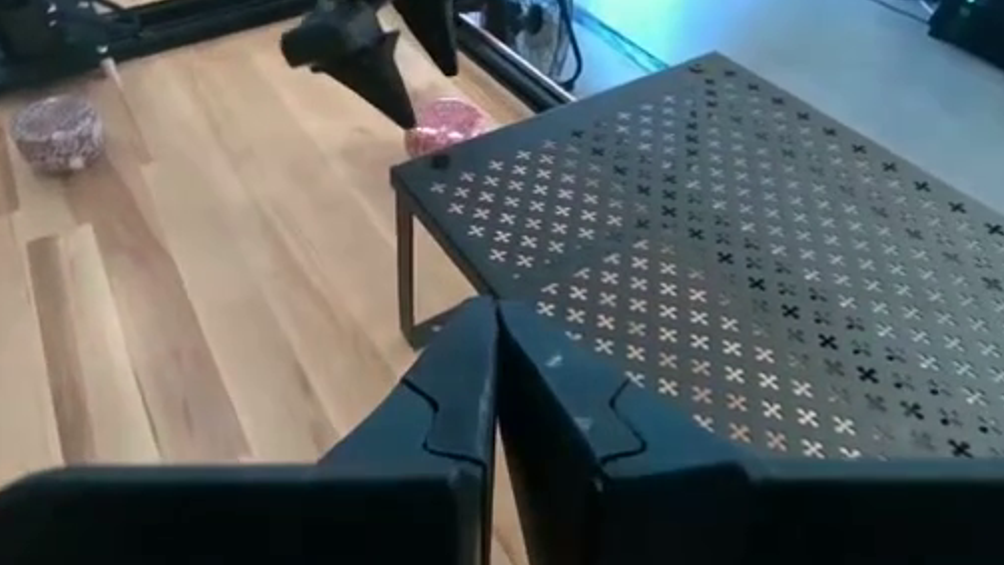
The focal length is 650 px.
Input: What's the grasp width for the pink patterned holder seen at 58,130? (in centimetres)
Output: Around 6.2 centimetres, I'd say.
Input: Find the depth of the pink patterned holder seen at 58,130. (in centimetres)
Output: That's 49.0 centimetres.
